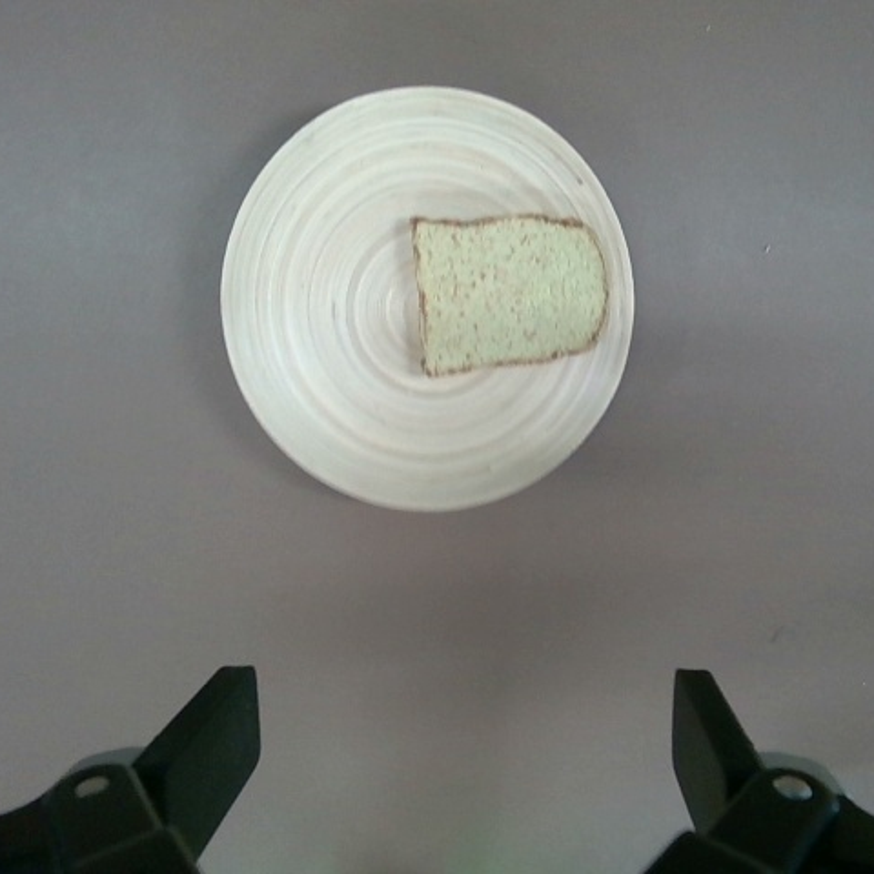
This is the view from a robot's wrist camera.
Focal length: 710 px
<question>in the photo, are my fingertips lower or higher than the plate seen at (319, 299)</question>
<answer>lower</answer>
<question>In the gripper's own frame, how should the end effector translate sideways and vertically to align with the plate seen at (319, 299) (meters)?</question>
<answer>left by 0.130, then up by 0.137</answer>
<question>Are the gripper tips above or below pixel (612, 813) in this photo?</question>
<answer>above</answer>
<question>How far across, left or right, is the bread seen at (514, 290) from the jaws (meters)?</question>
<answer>right by 0.013</answer>
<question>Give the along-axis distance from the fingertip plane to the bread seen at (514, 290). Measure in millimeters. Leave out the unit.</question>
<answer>378</answer>
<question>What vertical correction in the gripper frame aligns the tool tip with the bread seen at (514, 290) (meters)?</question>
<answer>up by 0.145</answer>
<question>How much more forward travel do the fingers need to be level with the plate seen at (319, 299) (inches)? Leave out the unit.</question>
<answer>14.4</answer>
